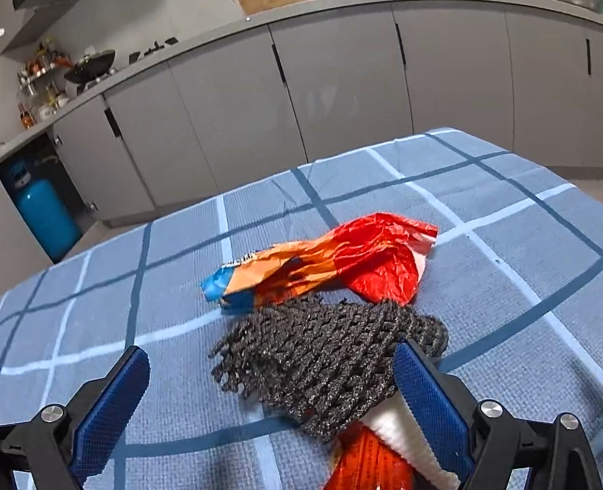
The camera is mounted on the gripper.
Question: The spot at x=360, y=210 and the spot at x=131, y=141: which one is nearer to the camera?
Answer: the spot at x=360, y=210

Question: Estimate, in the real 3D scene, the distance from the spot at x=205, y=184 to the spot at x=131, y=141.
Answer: 417 millimeters

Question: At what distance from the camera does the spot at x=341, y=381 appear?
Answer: 128 millimeters

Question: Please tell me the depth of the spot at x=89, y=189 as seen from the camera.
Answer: 1476 millimeters

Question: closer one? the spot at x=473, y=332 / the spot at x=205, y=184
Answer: the spot at x=473, y=332

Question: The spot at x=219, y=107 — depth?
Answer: 1134 millimeters

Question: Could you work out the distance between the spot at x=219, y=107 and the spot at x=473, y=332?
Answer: 1196 millimeters

